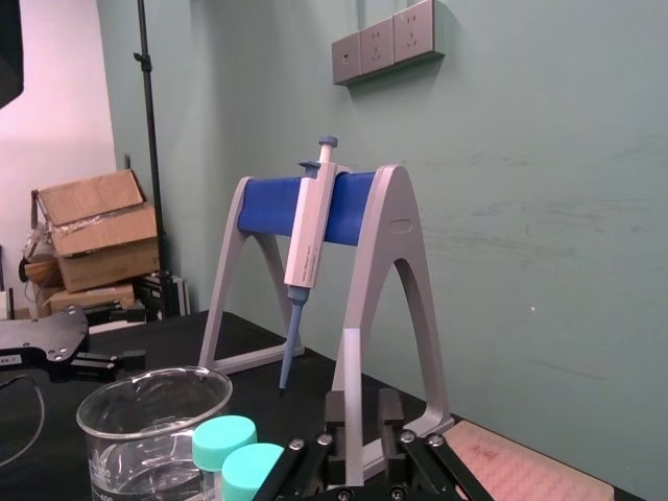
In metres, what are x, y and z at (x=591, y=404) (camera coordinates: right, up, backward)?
(0.380, -0.221, -0.611)

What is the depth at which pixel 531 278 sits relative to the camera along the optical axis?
25.85 inches

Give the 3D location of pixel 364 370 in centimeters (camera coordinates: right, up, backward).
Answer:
(6.3, -26.9, -97.8)

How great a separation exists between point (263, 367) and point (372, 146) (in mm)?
519

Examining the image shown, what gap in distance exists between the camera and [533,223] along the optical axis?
64.3cm

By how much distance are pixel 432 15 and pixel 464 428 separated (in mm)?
652

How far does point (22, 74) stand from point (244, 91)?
590mm

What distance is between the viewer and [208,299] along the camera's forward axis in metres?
1.65

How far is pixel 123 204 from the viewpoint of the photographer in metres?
1.75

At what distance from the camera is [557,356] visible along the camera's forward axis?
641mm

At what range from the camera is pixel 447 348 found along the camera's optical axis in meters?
0.80

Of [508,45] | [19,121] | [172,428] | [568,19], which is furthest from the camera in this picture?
[19,121]

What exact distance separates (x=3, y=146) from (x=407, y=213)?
2576 mm

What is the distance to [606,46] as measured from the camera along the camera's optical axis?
0.54 metres

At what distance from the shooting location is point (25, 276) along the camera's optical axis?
217.1 centimetres

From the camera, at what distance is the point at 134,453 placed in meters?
0.23

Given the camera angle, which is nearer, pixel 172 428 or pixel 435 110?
pixel 172 428

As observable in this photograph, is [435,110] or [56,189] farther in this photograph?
[56,189]

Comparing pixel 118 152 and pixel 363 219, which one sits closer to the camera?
pixel 363 219

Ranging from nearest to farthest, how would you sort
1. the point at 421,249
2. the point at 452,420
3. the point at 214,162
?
the point at 421,249, the point at 452,420, the point at 214,162

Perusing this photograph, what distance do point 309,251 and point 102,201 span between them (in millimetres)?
1650

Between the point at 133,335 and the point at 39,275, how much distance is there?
1607 mm

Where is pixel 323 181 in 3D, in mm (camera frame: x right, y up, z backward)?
(-14, 71, -385)
